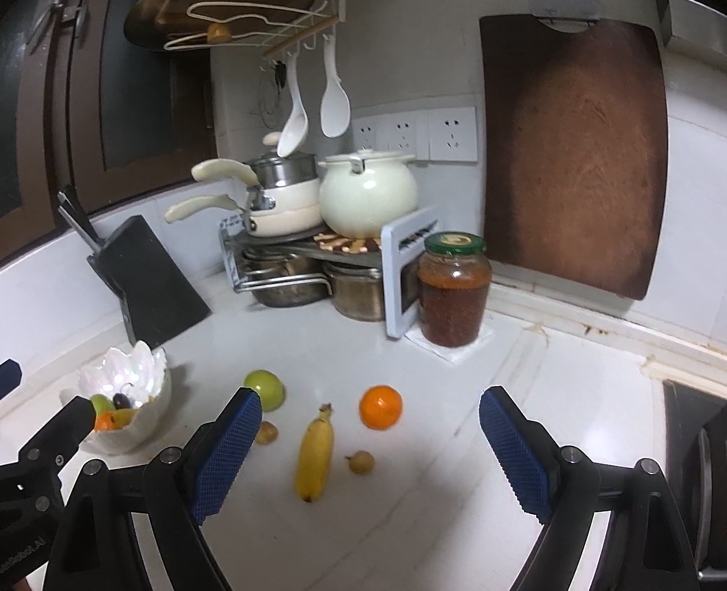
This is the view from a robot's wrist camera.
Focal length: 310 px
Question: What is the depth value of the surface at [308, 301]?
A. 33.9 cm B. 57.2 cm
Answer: B. 57.2 cm

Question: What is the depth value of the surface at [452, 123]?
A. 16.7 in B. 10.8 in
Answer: A. 16.7 in

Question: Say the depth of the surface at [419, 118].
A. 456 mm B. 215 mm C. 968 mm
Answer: A. 456 mm

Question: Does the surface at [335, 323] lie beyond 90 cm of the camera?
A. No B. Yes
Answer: A. No

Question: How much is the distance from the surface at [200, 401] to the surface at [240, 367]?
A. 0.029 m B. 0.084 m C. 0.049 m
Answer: B. 0.084 m

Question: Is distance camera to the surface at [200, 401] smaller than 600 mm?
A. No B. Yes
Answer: B. Yes

